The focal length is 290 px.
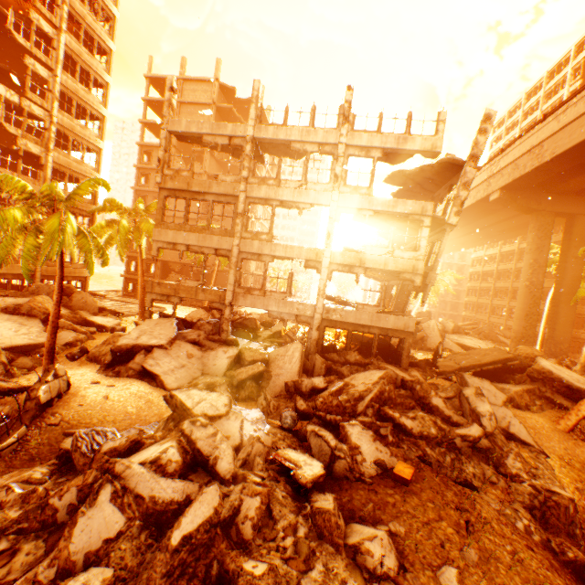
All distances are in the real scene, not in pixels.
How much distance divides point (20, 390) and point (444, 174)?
21.5 m

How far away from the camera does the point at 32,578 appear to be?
357cm

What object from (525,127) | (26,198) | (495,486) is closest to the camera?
(495,486)

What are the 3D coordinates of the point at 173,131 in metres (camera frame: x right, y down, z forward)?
(-6.73, -9.10, 16.50)

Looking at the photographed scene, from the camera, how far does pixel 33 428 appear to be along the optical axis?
853 cm

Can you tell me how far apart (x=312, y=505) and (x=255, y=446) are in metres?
2.08

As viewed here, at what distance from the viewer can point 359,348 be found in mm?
16656

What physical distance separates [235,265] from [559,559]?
49.7 ft

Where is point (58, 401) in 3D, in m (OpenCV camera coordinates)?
(-7.96, 3.71, 9.93)

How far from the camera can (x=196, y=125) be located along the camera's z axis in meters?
16.3

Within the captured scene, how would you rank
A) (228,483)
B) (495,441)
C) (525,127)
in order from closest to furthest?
(228,483), (495,441), (525,127)

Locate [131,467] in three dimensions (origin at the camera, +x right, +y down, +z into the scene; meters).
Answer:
(-2.77, 3.00, 5.02)

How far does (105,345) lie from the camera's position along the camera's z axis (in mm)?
15883

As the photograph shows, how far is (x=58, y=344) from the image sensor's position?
1617 cm

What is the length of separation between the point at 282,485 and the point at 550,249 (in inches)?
1501

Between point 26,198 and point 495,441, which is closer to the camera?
point 495,441

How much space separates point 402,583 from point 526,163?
27.8m

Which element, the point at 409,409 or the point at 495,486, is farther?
the point at 409,409

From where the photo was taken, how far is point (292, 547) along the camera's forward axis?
494 cm

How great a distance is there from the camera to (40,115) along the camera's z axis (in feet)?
70.7

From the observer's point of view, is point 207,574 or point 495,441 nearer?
point 207,574

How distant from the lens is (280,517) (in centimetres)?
541

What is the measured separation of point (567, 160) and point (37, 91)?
41.8 metres
